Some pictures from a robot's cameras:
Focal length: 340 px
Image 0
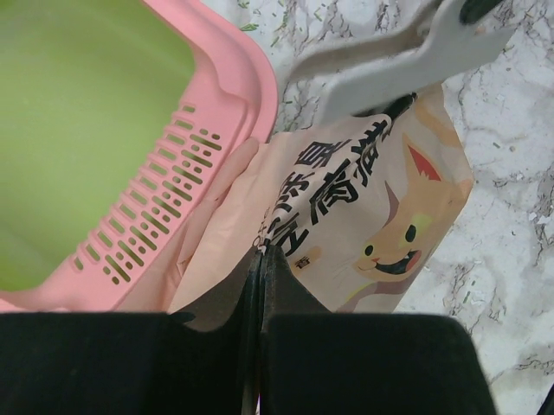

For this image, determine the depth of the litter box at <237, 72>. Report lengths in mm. Approx. 231 mm.
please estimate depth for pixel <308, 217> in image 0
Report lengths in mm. Approx. 154 mm.
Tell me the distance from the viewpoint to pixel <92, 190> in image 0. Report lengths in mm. Approx. 323 mm.
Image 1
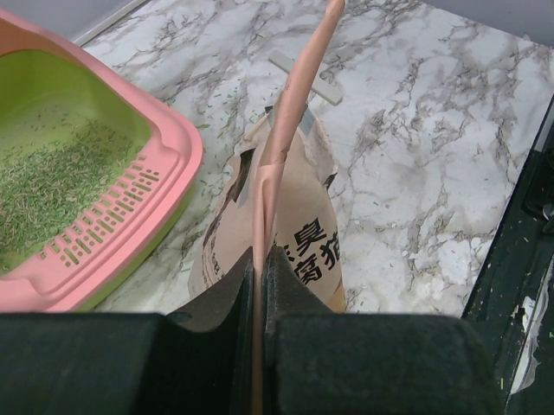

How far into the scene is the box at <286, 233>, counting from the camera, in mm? Approx. 191 mm.
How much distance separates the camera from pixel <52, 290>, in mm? Approx. 290 mm.
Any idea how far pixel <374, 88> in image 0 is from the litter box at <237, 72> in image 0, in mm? Approx. 126 mm.
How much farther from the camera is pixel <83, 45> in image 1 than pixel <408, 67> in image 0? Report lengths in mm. 448 mm.
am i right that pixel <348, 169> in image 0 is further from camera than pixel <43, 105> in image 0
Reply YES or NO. NO.
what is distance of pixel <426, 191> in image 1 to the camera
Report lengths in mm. Approx. 447 mm.
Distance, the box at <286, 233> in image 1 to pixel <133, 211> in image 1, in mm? Approx. 198 mm.
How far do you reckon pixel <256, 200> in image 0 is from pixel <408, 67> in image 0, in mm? Approx. 96 mm.
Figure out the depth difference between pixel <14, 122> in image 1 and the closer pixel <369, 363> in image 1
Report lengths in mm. Approx. 460 mm.
